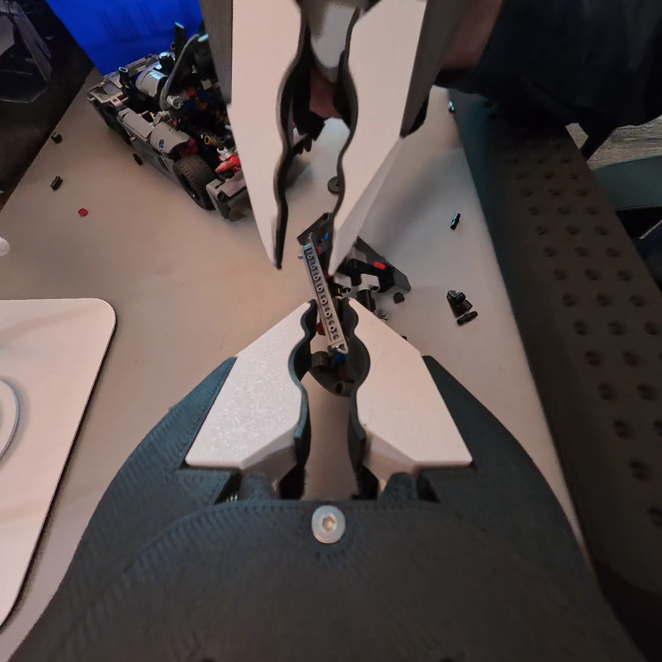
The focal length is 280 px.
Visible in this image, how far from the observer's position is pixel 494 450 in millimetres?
65

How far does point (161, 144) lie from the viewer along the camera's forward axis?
0.259m

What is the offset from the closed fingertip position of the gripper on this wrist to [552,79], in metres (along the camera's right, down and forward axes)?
(0.180, -0.190, 0.074)

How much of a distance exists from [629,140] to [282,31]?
2066 mm

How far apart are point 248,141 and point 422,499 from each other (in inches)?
5.44

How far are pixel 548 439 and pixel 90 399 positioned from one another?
32.4 cm

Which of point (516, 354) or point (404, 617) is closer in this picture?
point (404, 617)

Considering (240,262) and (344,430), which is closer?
(344,430)

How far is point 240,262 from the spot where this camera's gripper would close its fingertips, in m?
0.140

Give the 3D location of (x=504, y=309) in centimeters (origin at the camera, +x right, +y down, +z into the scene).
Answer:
(13.8, -1.7, 22.1)

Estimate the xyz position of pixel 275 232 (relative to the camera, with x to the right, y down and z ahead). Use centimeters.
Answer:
(-2.5, -4.5, 12.8)

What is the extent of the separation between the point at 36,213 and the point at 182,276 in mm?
199

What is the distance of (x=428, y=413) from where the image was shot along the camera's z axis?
2.93 inches

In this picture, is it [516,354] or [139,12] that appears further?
[139,12]

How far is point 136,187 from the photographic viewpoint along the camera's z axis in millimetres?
303

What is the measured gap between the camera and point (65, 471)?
0.619ft

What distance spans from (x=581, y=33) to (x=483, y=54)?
67 millimetres

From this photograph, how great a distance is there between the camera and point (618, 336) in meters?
0.185

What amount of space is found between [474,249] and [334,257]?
0.564 feet

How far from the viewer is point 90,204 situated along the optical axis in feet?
0.970

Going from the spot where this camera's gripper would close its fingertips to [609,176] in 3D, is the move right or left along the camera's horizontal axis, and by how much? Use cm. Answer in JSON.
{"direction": "right", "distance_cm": 38.4}

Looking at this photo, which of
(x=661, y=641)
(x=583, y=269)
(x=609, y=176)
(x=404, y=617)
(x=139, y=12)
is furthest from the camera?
(x=609, y=176)

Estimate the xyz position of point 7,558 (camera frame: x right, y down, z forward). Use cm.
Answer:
(-19.5, 13.7, 16.7)

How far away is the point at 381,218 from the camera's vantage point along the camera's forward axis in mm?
266

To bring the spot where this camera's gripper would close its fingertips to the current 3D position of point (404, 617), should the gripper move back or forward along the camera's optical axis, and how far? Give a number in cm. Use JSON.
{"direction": "back", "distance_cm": 11.2}

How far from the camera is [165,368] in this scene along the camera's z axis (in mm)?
216

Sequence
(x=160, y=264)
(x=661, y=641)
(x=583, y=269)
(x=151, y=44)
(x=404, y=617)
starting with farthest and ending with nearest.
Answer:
(x=151, y=44) → (x=160, y=264) → (x=583, y=269) → (x=661, y=641) → (x=404, y=617)
